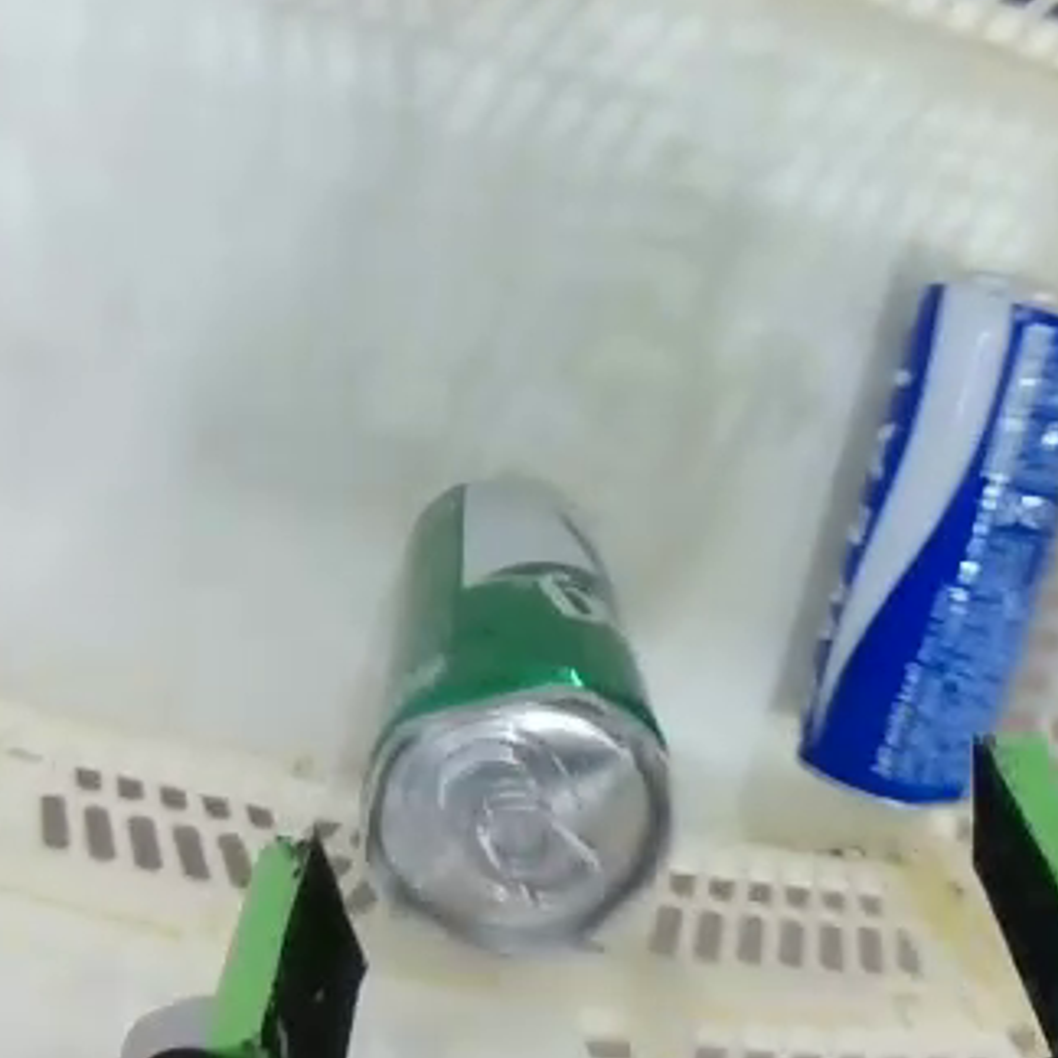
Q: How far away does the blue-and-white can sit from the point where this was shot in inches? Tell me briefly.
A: Roughly 11.0 inches.
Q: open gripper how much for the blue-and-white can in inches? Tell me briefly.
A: Roughly 2.0 inches.
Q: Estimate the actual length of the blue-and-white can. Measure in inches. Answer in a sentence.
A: I'd put the blue-and-white can at 5.1 inches.
